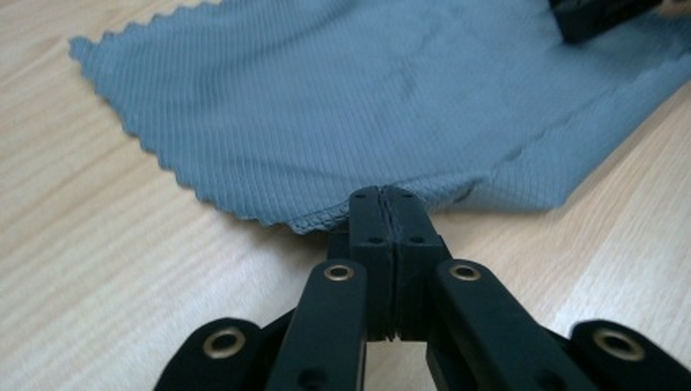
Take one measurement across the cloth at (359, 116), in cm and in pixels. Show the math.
Actual size ≈ 24.1 cm
Opposite edges: (119, 116), (646, 116)
Size in pixels = 646 − 119 = 527 px
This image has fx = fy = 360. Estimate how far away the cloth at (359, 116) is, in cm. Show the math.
Depth = focal length × actual size / size in pixels = 360 × 24.1 / 527 = 16.5 cm
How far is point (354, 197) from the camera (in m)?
0.103
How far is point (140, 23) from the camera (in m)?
0.201
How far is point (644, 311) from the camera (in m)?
0.118
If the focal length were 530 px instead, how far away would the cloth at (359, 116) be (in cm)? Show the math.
Depth = focal length × actual size / size in pixels = 530 × 24.1 / 527 = 24.2 cm
